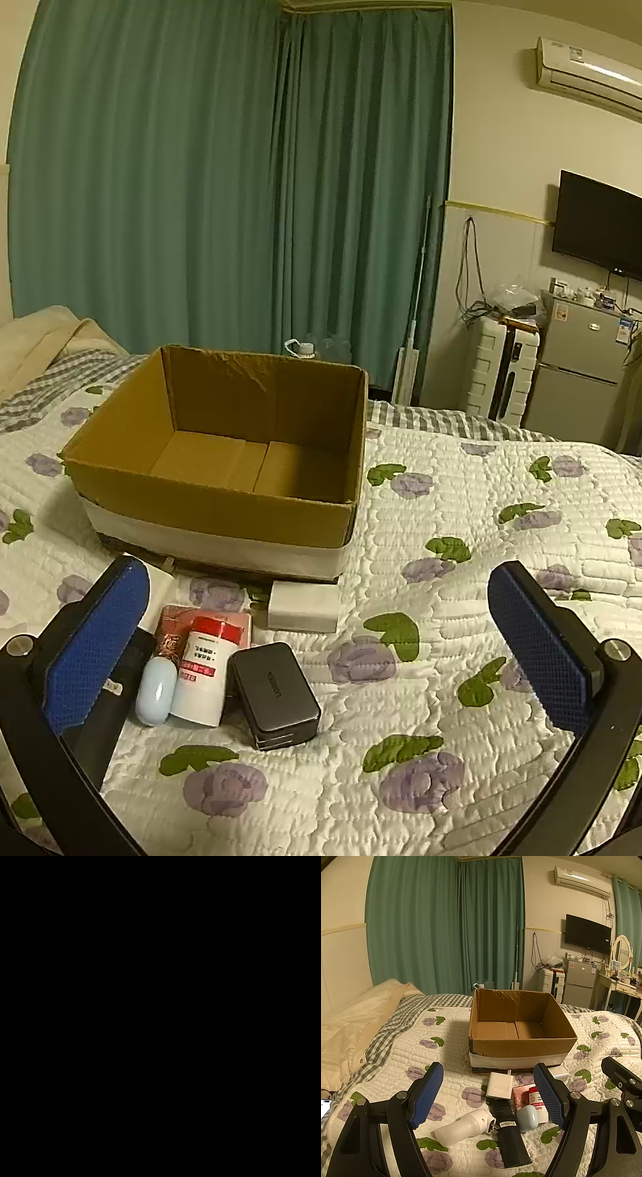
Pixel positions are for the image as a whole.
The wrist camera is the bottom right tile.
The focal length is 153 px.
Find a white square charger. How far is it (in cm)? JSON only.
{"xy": [500, 1084], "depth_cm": 28.6}
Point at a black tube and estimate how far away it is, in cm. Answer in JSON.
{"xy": [508, 1127], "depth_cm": 21.2}
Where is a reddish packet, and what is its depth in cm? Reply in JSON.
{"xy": [519, 1097], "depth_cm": 28.1}
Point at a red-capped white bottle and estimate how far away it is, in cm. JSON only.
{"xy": [536, 1099], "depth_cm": 25.1}
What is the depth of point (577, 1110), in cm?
6.4
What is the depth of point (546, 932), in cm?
168.3
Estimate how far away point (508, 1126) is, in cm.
21.5
